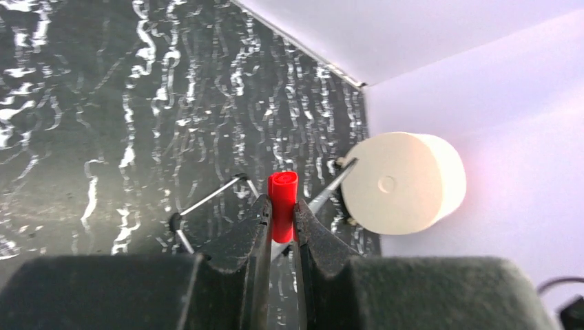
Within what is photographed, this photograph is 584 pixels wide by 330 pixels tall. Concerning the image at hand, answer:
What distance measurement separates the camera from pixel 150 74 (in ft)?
1.384

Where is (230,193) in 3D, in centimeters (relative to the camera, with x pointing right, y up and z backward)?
(-9.2, -4.2, -48.9)

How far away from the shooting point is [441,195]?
1.904 ft

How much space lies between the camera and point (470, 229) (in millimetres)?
751

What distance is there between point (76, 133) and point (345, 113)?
673mm

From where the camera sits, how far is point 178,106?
17.61 inches

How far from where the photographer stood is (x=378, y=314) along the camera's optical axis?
2.9cm

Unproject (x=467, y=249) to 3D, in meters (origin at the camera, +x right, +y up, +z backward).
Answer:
(0.455, -0.206, -0.739)

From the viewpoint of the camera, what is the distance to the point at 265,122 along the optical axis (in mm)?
590

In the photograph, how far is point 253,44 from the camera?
61.0 centimetres

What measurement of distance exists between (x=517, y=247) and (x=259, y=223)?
814 millimetres

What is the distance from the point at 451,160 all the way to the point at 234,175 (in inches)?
18.69

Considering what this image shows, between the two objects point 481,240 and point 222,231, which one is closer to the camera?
point 222,231

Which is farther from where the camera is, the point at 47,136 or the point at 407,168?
the point at 407,168

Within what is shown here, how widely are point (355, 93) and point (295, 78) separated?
1.040 feet

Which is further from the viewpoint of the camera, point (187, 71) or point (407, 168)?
point (407, 168)

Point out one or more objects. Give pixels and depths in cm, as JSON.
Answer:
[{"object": "red cap", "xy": [282, 196], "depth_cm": 13.2}]

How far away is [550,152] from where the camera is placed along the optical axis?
2.194 ft
